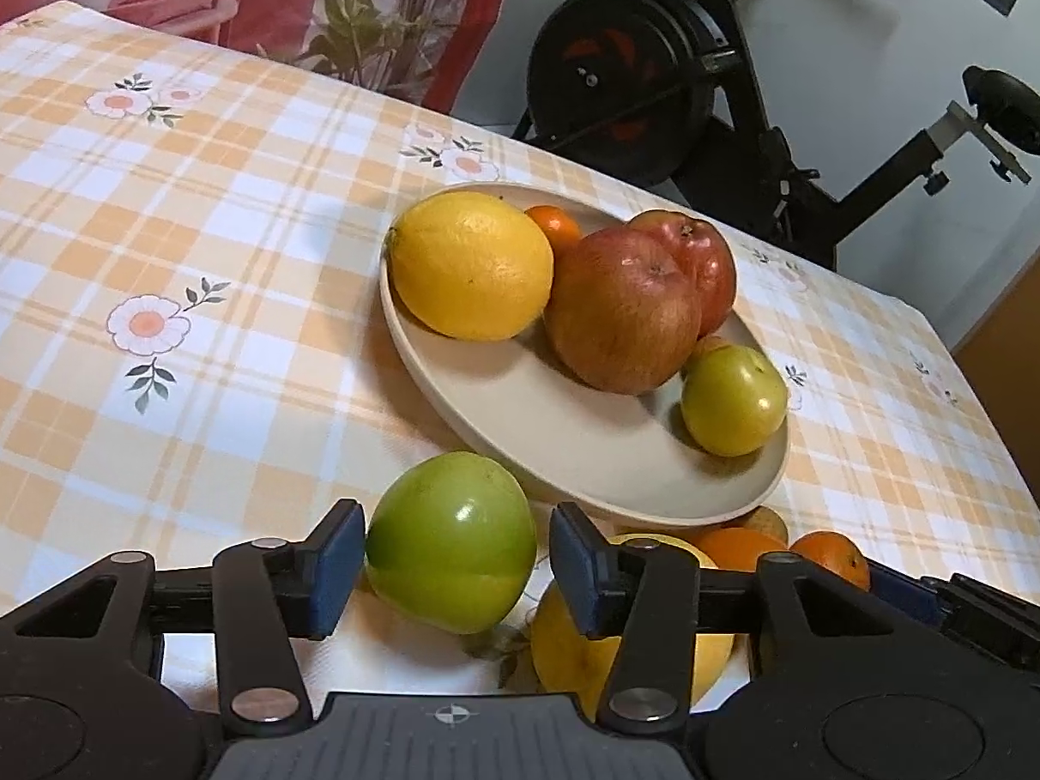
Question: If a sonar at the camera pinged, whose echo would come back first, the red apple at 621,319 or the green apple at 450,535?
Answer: the green apple

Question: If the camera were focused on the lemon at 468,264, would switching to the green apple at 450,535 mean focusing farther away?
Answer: no

